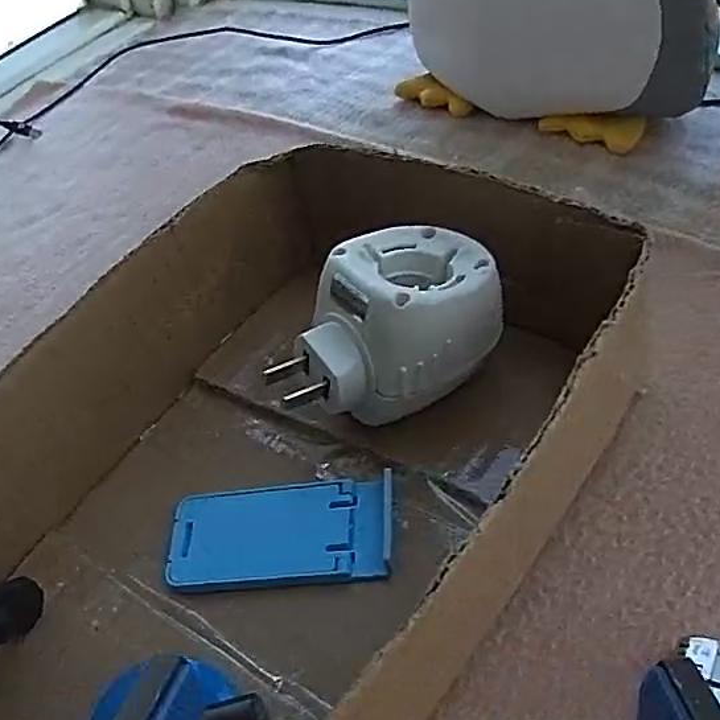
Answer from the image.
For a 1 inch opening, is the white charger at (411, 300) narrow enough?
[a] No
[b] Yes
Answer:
a
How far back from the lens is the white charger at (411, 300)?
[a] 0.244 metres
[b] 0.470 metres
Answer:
a
